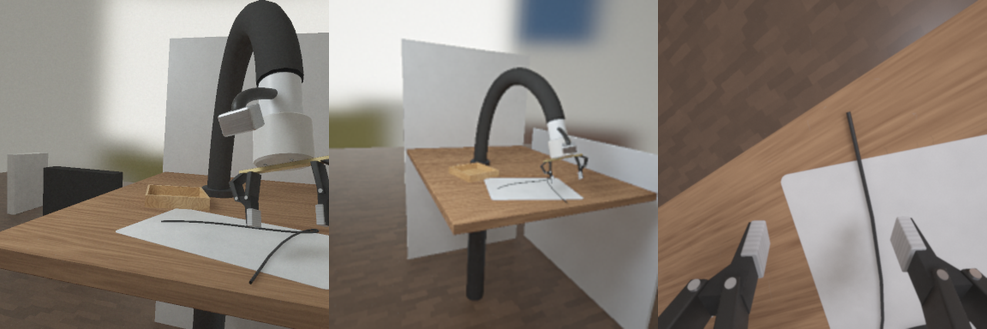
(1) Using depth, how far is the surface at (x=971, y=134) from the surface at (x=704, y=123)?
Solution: 110.3 centimetres
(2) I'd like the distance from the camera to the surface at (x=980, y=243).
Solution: 15.9 centimetres
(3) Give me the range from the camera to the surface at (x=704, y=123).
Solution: 98.7 centimetres
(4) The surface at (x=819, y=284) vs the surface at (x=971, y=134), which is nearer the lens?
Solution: the surface at (x=971, y=134)
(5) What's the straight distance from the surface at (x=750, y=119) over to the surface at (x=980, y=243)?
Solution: 93.0 centimetres
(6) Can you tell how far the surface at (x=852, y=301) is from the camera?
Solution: 20.5 centimetres
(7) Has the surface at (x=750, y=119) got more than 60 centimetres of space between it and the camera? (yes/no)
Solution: yes
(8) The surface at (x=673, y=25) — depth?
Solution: 87.4 centimetres
